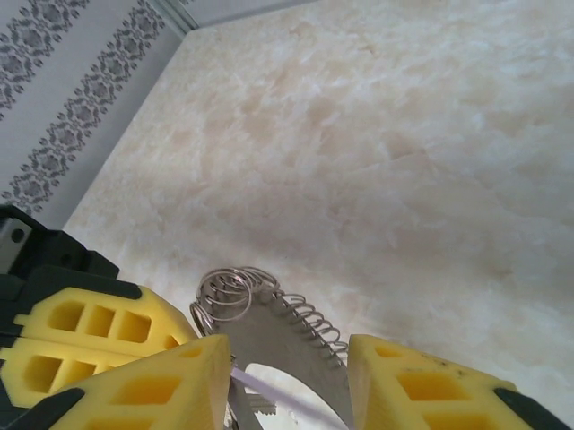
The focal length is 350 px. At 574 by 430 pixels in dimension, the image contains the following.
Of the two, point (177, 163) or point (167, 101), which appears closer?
point (177, 163)

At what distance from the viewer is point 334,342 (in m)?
0.282

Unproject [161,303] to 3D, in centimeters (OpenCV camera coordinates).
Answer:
(-4.7, 3.2, 13.3)

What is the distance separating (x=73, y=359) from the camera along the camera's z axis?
0.380ft

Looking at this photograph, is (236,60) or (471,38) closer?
(471,38)

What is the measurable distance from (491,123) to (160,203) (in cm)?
43.7

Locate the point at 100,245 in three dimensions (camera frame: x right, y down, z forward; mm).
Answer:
(-307, 43, 575)

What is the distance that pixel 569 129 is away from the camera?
10.45 inches

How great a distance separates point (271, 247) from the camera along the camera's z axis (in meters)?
0.374

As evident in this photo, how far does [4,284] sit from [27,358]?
2.9 cm

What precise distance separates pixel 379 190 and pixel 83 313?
0.885 ft

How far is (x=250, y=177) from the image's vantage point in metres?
0.443

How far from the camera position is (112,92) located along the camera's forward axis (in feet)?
2.441

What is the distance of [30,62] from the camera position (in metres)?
0.634

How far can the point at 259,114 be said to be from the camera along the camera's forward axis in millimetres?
494

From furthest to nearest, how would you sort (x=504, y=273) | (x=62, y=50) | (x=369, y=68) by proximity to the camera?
(x=62, y=50)
(x=369, y=68)
(x=504, y=273)

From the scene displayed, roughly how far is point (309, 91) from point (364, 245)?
0.237m
